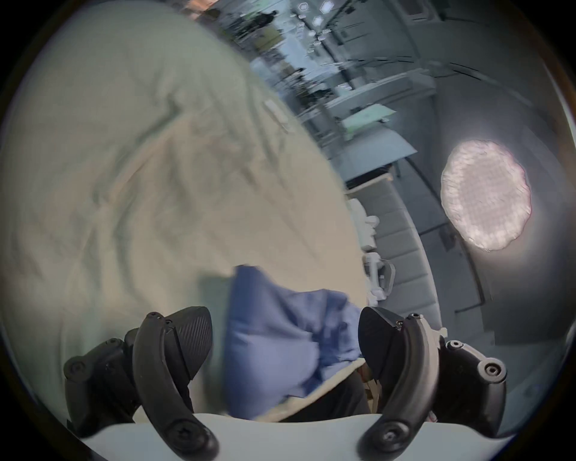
depth check: point (412, 152) beyond point (171, 135)? yep
what is distance of point (200, 217) to the camera 6.2 inches
distance camera point (397, 302) 30.0 inches
